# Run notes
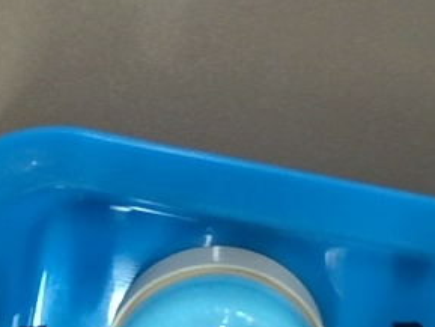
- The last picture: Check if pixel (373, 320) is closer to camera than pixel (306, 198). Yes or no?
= No
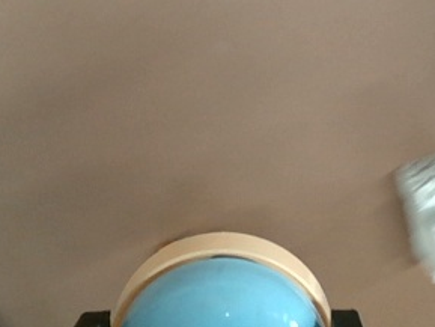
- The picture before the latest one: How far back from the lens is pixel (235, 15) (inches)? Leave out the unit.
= 6.3
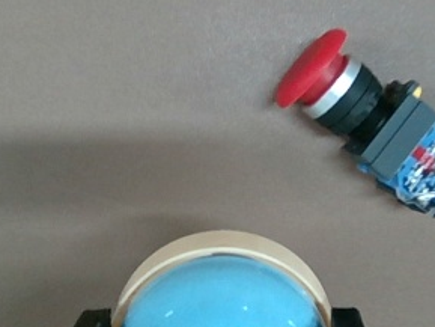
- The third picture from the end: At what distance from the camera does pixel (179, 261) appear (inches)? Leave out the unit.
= 6.4
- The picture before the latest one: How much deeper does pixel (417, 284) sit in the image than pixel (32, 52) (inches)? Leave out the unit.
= 2.9
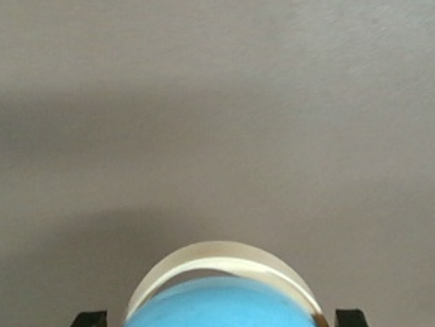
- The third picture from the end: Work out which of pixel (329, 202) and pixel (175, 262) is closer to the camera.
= pixel (175, 262)
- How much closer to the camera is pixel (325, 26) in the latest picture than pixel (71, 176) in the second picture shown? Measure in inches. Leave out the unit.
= 6.5
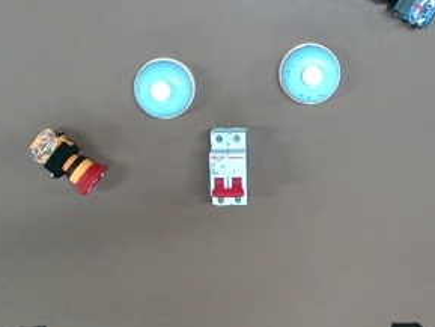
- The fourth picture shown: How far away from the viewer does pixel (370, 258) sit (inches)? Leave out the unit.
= 10.3
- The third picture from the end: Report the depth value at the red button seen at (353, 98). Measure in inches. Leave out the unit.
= 8.4
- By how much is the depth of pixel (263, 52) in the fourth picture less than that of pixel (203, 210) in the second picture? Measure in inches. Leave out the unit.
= 6.9
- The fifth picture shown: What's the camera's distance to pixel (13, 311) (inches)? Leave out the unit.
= 27.5
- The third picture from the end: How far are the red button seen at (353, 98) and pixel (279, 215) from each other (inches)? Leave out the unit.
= 2.5
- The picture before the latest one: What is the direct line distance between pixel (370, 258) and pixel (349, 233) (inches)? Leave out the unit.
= 0.6
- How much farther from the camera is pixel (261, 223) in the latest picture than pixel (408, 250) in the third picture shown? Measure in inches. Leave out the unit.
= 15.9
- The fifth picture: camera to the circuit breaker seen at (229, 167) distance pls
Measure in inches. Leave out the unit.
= 22.7
